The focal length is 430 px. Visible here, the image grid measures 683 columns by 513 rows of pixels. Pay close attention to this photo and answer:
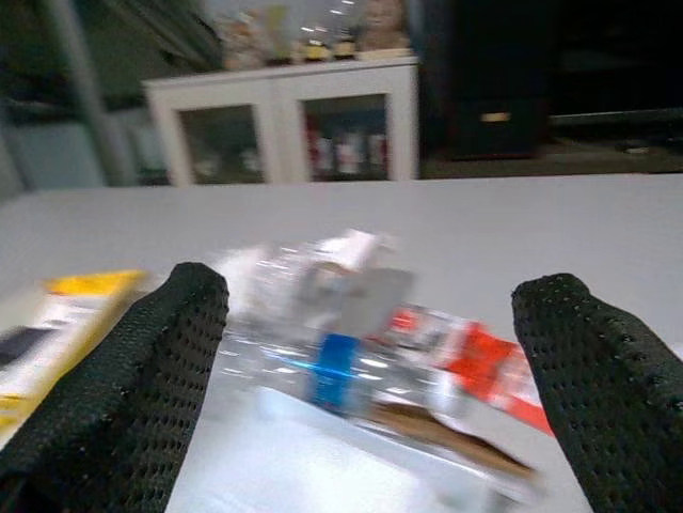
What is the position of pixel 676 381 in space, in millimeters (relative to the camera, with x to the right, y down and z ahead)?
(47, 18, 60)

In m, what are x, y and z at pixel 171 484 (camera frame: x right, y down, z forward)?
(-0.029, 0.039, 0.071)

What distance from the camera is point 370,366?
26.8cm

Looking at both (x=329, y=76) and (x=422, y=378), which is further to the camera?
(x=329, y=76)

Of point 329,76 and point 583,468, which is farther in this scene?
point 329,76

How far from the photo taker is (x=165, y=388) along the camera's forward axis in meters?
0.069

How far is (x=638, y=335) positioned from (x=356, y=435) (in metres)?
0.210

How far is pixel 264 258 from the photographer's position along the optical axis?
1.168ft

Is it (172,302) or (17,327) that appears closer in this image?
(172,302)

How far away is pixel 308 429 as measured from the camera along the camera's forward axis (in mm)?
265

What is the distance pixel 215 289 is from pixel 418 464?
0.628 feet

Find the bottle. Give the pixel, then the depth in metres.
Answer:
[342, 363], 0.262 metres

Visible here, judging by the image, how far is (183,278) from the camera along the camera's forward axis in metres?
0.088

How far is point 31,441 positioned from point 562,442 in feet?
0.280

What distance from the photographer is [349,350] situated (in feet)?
0.889

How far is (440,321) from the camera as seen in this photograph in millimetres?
332

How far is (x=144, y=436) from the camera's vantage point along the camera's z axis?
6.3 cm
